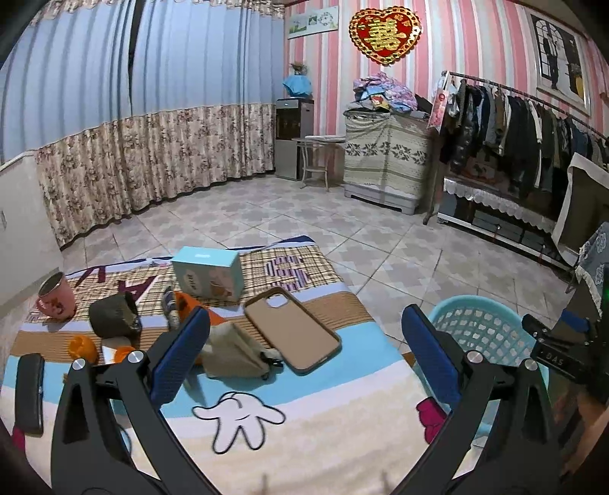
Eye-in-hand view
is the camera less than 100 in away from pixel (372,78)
yes
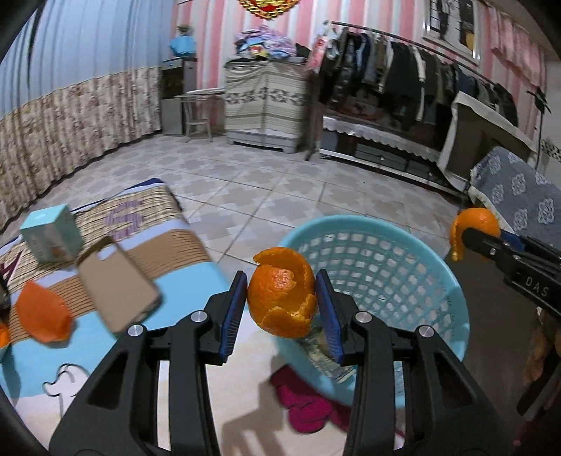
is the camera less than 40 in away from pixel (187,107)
no
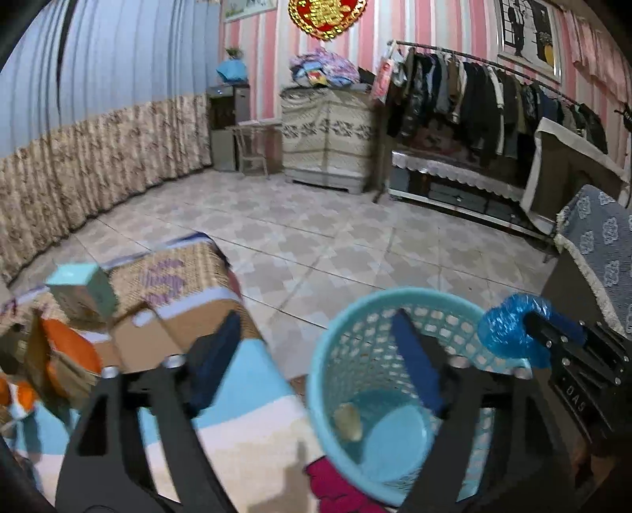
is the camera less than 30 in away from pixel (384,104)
no
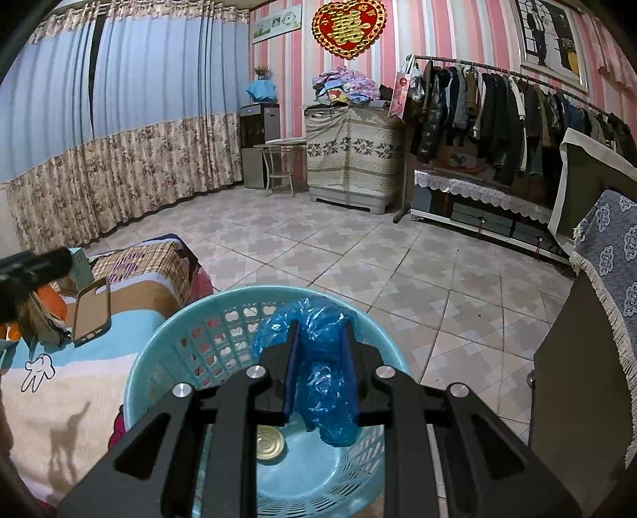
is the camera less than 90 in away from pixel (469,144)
yes
